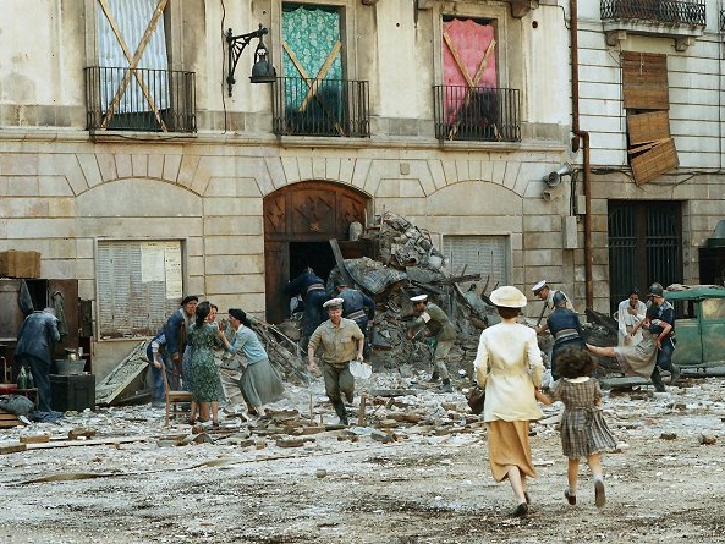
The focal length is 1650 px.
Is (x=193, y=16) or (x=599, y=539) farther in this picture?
(x=193, y=16)

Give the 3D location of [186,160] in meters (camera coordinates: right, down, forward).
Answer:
(-2.91, -1.84, 27.39)

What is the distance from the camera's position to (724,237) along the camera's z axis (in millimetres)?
33900

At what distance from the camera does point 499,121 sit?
31018 mm

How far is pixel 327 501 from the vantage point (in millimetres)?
13181

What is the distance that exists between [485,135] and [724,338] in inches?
276

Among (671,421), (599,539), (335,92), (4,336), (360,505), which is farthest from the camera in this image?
(335,92)

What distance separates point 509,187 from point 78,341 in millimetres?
9659

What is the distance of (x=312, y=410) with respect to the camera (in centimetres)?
2064

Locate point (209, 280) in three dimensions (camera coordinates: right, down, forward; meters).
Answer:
(-2.56, 0.14, 27.76)

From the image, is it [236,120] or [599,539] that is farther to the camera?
[236,120]

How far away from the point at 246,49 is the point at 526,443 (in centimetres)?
1659

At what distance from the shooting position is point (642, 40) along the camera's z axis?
32815mm

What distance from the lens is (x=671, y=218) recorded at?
33.9m

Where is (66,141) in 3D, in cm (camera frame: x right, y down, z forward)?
(-468, -207, 2620)

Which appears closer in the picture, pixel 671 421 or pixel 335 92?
pixel 671 421

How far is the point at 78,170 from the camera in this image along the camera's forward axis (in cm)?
2638

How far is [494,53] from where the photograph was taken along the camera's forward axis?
31159 millimetres

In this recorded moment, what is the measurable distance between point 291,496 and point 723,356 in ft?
45.7

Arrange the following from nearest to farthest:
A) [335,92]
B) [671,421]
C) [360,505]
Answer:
1. [360,505]
2. [671,421]
3. [335,92]

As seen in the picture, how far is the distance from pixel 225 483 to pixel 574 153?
61.5ft

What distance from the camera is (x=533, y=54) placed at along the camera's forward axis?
31.5m

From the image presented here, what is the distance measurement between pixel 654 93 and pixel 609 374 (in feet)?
30.5
